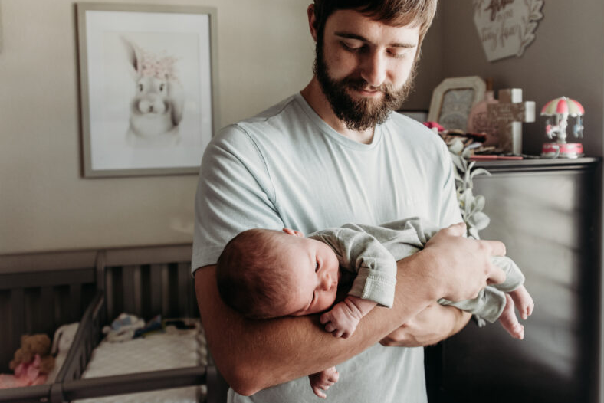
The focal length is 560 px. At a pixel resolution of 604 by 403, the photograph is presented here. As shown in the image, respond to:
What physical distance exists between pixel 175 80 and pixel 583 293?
1.96 m

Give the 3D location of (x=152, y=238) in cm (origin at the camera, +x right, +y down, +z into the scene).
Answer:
(-72, 18, 276)

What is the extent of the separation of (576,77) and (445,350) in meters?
0.99

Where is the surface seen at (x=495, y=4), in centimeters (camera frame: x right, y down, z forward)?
(80, -81, 226)

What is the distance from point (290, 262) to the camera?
0.87 meters

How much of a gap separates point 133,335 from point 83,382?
2.50 feet

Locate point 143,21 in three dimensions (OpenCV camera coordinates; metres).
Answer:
(-0.73, -0.83, 2.63)

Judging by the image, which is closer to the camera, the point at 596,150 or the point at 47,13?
the point at 596,150

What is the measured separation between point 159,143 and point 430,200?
180 cm

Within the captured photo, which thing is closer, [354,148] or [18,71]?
[354,148]

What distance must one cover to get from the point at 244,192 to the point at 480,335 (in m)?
0.98

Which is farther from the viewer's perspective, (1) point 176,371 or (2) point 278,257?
(1) point 176,371

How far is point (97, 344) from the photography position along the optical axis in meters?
2.54

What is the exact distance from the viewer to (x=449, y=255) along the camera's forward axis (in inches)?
38.0

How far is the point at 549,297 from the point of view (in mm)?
1680

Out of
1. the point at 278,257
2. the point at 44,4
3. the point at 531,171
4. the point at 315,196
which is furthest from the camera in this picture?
the point at 44,4

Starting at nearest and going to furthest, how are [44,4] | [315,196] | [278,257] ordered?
[278,257]
[315,196]
[44,4]

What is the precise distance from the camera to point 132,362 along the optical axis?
2.27m

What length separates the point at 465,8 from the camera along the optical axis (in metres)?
2.58

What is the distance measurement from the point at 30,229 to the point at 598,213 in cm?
235

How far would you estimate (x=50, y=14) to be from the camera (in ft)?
8.45

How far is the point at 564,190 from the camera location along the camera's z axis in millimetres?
1671

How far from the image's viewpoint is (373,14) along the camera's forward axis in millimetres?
972
